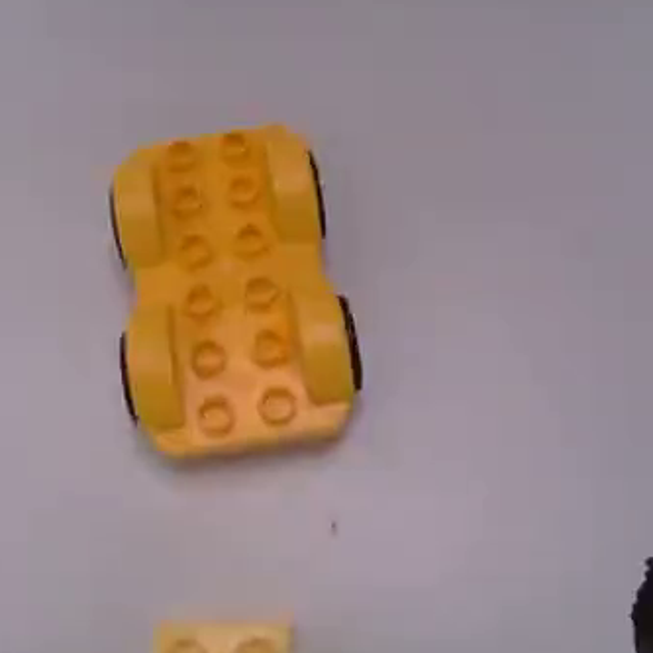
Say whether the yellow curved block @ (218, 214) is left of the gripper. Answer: yes
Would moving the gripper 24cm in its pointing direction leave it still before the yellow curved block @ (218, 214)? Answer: no
